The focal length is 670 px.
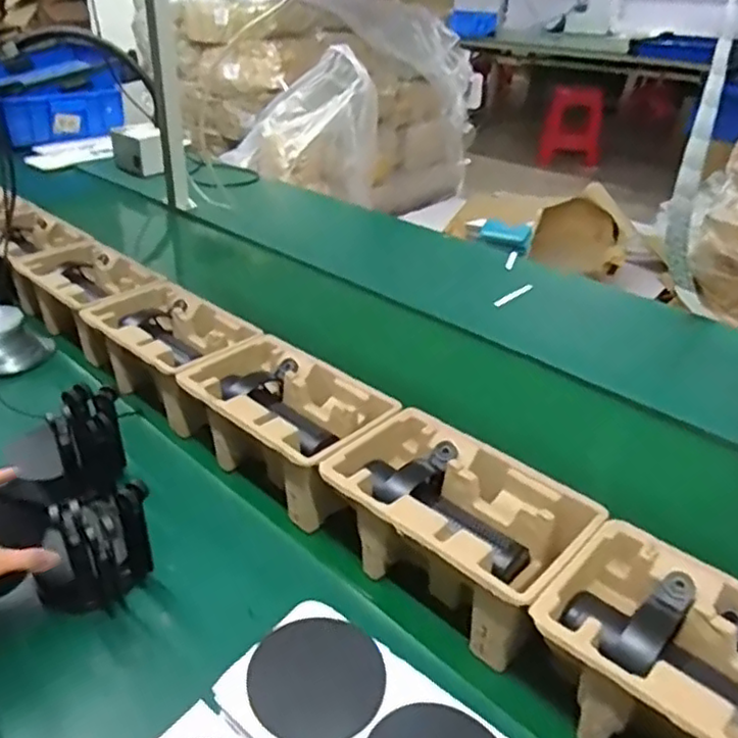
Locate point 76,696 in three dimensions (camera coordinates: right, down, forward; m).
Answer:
(-0.248, 0.277, 0.559)

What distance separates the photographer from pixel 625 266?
7.174 feet

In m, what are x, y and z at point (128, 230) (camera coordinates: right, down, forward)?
(-0.721, -0.416, 1.963)

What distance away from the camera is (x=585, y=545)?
1.861 feet

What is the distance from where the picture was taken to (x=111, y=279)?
103.2 cm

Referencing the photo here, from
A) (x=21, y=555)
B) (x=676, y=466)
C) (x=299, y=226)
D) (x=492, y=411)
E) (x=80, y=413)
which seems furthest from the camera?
(x=299, y=226)

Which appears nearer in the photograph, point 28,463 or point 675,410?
point 28,463

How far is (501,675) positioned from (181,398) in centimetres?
47.0

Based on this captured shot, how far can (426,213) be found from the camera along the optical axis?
106.68 inches

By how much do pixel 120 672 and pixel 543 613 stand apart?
1.178 feet

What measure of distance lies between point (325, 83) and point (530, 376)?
1114mm

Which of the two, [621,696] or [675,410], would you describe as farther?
[675,410]

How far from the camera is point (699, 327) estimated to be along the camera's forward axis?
1155 millimetres

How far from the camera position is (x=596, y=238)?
2604 mm

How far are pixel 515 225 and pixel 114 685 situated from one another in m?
1.973

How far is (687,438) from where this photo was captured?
95.1 centimetres

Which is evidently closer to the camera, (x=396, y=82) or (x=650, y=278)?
(x=650, y=278)

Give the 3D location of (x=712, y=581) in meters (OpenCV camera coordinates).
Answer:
(0.268, 0.166, 0.552)

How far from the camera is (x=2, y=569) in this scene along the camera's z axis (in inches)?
21.01

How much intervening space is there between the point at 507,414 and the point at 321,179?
40.43 inches

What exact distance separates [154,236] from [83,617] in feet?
5.061

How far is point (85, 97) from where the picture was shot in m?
2.047

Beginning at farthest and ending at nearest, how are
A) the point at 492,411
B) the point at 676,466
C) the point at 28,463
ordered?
the point at 492,411 → the point at 676,466 → the point at 28,463
